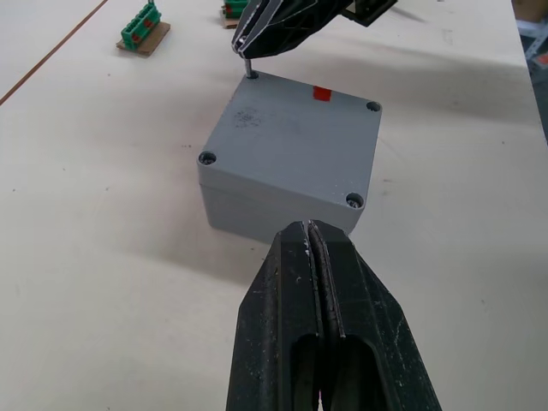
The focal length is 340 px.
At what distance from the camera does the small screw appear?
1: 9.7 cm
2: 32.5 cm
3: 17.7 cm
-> 3: 17.7 cm
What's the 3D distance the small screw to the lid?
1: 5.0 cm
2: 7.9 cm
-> 1: 5.0 cm
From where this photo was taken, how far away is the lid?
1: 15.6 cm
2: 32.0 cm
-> 1: 15.6 cm
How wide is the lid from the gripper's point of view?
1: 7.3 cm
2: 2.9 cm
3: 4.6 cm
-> 1: 7.3 cm
